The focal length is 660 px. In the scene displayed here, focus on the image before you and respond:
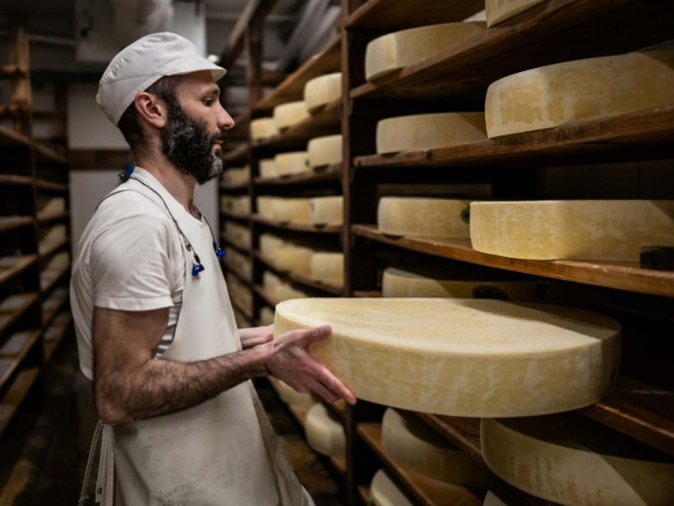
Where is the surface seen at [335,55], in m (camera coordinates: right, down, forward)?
(-0.01, -1.01, 3.35)

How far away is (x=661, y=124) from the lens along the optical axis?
1.07 meters

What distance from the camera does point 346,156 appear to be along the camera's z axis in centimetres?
271

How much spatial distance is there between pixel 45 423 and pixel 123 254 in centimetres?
354

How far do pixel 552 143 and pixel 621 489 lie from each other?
708mm

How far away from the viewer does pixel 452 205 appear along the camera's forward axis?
2.03m

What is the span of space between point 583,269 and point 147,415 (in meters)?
0.96

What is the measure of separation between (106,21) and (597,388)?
551cm

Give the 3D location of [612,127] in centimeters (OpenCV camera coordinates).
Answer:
(49, -22, 118)

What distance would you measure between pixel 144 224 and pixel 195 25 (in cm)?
547

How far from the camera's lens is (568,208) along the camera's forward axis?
132 centimetres

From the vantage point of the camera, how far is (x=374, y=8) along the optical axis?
93.8 inches

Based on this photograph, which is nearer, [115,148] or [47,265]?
[47,265]

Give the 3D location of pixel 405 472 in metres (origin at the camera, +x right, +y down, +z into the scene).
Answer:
(0.24, 0.75, 2.26)

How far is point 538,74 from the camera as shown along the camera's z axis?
54.1 inches

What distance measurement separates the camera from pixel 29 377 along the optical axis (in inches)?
181

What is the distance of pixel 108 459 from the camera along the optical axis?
156cm

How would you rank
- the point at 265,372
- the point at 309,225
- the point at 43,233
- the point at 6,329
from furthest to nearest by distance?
1. the point at 43,233
2. the point at 6,329
3. the point at 309,225
4. the point at 265,372

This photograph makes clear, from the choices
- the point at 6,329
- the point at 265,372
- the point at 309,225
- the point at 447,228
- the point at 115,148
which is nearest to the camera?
the point at 265,372

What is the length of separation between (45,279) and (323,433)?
3.82m

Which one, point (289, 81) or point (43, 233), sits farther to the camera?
point (43, 233)

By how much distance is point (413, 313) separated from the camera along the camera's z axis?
153 cm
